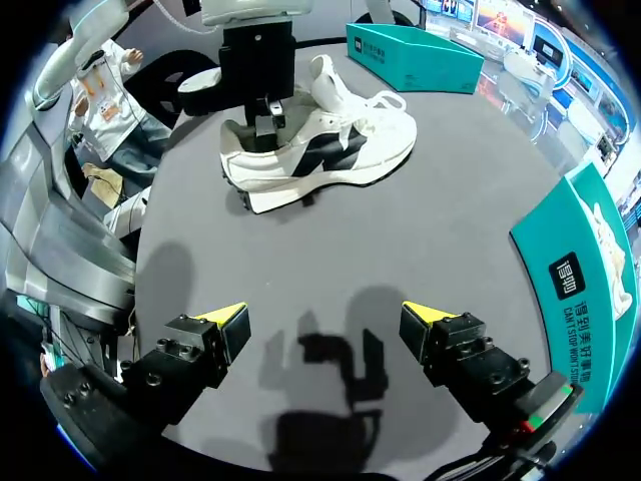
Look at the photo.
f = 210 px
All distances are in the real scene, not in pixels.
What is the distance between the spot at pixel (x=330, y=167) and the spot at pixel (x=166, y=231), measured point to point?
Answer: about 28.9 cm
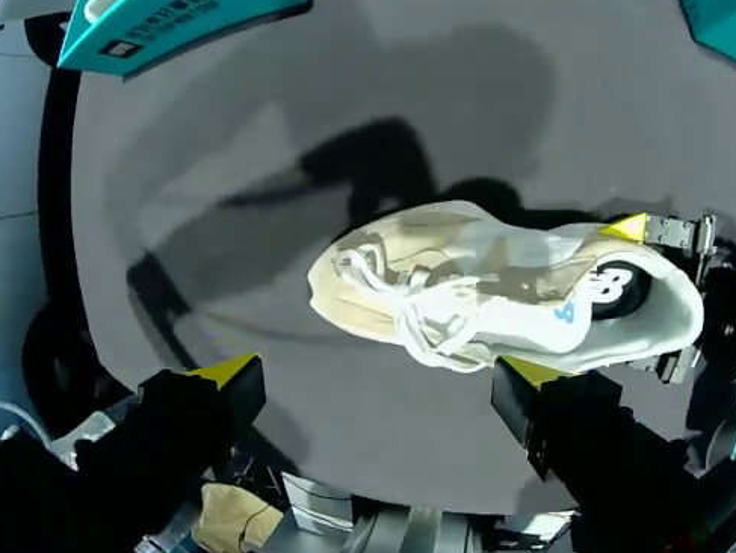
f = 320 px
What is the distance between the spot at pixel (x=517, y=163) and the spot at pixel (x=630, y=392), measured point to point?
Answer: about 27.1 cm
